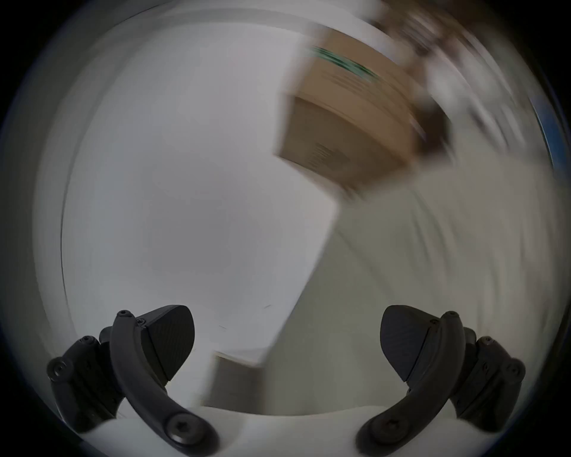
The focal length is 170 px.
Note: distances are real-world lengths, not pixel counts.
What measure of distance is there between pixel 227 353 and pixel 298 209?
1.247 m

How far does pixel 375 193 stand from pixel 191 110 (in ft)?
4.200

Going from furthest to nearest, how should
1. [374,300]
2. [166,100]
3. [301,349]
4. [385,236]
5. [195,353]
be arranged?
[195,353] > [166,100] > [301,349] > [385,236] > [374,300]

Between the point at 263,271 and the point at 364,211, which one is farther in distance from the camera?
the point at 263,271

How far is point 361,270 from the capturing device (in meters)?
0.636

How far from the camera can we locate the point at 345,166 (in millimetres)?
746

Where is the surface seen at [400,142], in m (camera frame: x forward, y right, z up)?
(0.433, 0.386, 0.291)

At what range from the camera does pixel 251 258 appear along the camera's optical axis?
1.030m

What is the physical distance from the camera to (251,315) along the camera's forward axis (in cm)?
107.3

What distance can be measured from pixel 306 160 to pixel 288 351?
108.9cm

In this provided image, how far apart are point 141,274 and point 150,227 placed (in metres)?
0.405

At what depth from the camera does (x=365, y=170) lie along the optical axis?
67.5cm

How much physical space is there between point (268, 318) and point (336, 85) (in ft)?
4.319

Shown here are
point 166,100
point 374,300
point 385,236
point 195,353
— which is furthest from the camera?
point 195,353

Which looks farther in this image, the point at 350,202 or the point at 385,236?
the point at 350,202

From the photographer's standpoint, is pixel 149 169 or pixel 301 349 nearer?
pixel 301 349

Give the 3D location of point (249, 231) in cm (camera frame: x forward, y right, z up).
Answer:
(101.2, -22.1, -1.9)

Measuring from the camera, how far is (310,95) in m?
0.392

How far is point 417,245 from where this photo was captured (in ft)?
1.348

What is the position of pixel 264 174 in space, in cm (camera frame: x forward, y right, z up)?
(98.3, -12.4, 32.7)

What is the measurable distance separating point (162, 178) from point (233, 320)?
1106 mm

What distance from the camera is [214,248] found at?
100.2 cm

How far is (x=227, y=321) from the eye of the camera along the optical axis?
1064 millimetres
